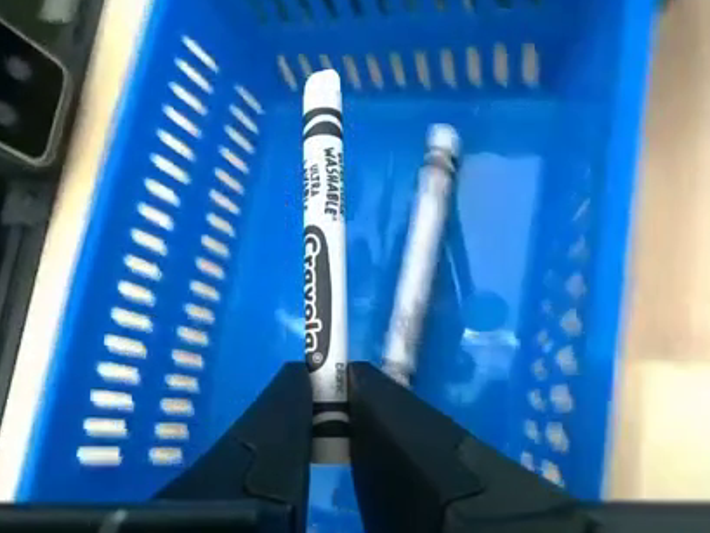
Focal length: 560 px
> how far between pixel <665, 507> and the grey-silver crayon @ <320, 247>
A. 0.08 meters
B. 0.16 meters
A
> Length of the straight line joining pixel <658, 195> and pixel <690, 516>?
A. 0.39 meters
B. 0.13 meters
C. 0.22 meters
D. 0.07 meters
B
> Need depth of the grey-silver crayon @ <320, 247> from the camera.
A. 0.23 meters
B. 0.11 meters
B
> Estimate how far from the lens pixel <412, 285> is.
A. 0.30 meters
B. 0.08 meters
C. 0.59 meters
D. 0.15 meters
D
